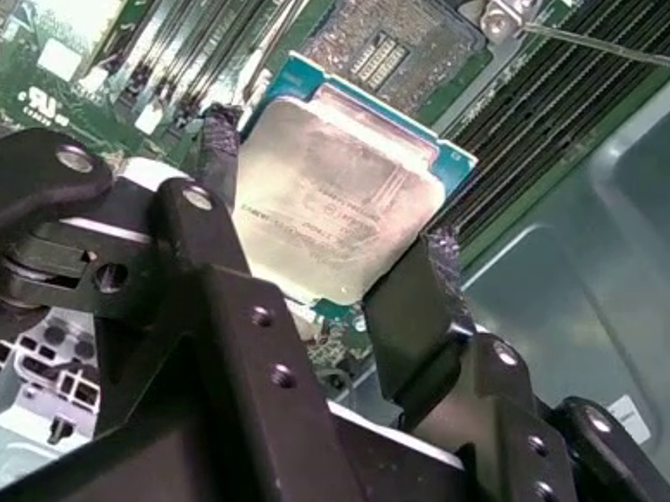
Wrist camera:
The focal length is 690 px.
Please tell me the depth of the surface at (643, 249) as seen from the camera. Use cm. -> About 23.5 cm from the camera.
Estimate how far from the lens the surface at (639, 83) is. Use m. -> About 0.260 m from the camera.
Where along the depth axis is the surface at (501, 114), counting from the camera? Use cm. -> Depth: 26.3 cm.
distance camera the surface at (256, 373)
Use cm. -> The surface at (256, 373) sits about 7.6 cm away.
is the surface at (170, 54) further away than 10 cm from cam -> yep
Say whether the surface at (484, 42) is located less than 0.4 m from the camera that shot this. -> yep
